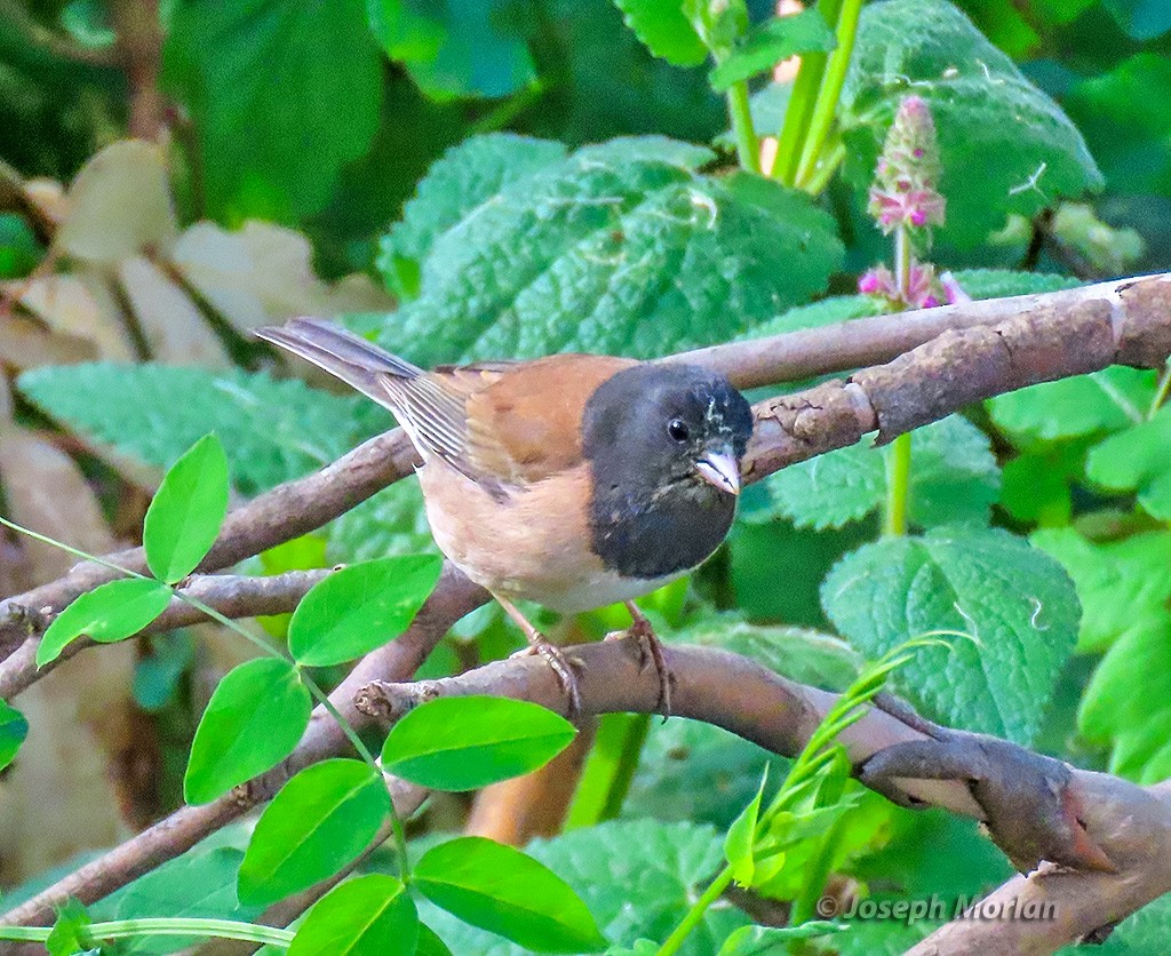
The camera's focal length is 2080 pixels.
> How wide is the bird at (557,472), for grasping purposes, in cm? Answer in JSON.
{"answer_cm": 5.6}
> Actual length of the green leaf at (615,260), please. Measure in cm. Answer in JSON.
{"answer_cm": 10.7}
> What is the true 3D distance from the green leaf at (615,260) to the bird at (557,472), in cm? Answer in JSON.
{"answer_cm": 7.6}
